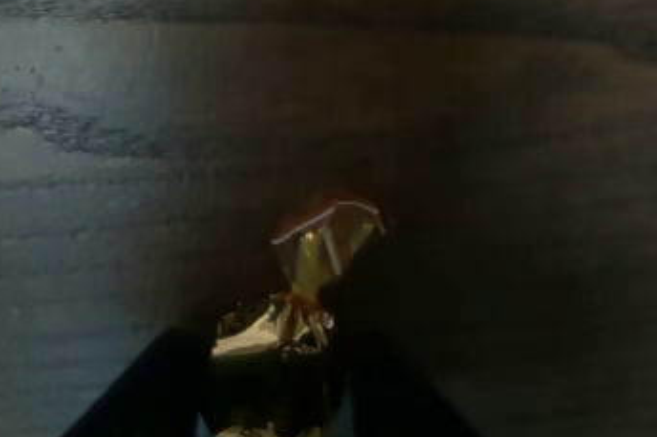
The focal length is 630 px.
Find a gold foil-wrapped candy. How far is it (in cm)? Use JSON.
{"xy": [277, 371], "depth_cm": 8.7}
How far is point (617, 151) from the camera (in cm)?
9.6
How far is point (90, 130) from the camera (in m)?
0.09
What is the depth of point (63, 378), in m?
0.10
